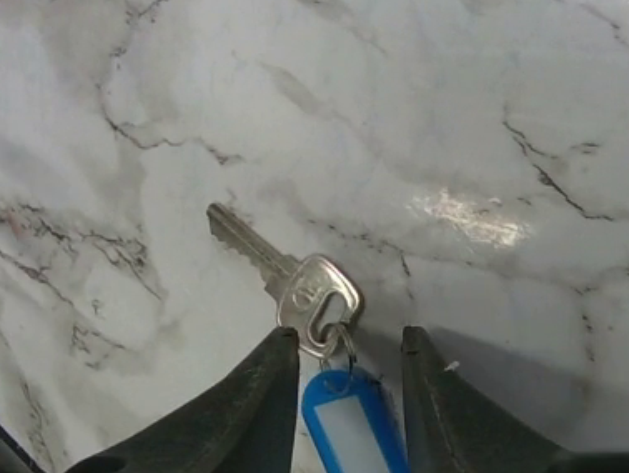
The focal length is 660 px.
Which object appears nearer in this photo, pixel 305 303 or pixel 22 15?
pixel 305 303

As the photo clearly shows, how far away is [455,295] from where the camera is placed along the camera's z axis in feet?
0.468

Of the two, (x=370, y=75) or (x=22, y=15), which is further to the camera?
(x=22, y=15)

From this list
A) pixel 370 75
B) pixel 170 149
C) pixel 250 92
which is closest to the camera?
pixel 370 75

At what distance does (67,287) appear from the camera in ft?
0.758

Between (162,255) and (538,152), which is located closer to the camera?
(538,152)

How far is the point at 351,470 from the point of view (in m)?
0.166

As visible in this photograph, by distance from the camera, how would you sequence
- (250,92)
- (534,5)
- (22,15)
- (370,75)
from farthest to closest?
(22,15) > (250,92) > (370,75) > (534,5)

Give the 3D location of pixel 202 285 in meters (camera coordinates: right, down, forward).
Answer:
(-0.032, 0.014, 0.191)

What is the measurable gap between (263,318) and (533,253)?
7.8 centimetres

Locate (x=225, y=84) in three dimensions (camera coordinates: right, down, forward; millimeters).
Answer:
(-23, -39, 173)

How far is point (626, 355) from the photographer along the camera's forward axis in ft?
0.401

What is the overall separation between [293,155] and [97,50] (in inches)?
3.06

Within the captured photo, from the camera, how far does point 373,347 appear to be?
15.8cm

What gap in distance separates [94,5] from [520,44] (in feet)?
0.427

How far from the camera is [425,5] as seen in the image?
13.6 cm

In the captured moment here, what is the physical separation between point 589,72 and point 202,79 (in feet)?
0.329

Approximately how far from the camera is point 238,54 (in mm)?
168

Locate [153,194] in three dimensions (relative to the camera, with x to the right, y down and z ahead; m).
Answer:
(-0.046, -0.012, 0.196)

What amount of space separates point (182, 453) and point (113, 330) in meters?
0.148

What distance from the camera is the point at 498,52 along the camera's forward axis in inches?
5.04

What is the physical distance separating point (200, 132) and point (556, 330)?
106 millimetres

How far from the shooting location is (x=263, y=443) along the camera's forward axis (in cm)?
9.8
